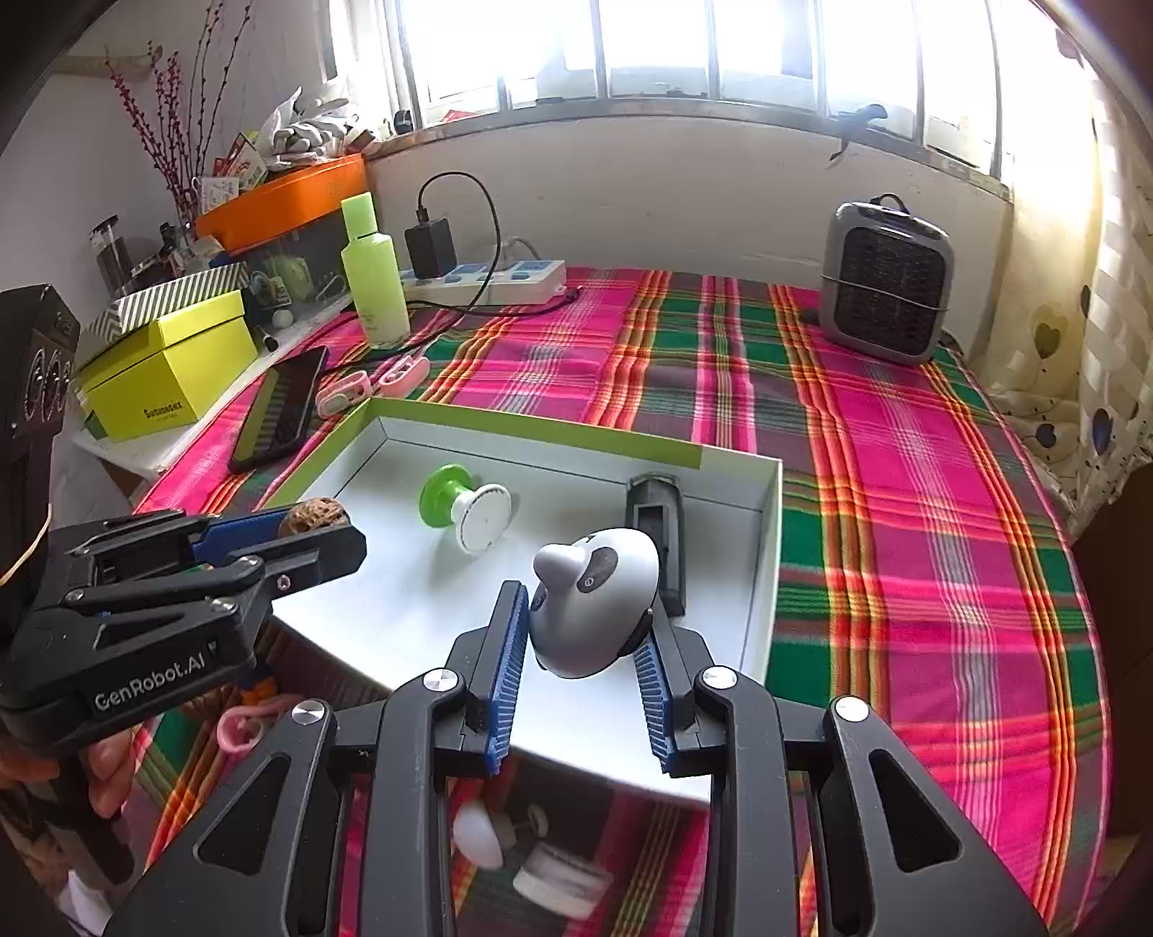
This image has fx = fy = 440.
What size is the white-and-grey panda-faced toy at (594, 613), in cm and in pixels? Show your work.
Real size ≈ 3.5 cm
Edge pixels: (594, 533), (594, 673)
Apparent size = 673 - 533 = 140 px
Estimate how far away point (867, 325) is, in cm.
29.4
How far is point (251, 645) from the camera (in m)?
0.08
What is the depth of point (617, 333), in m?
0.36
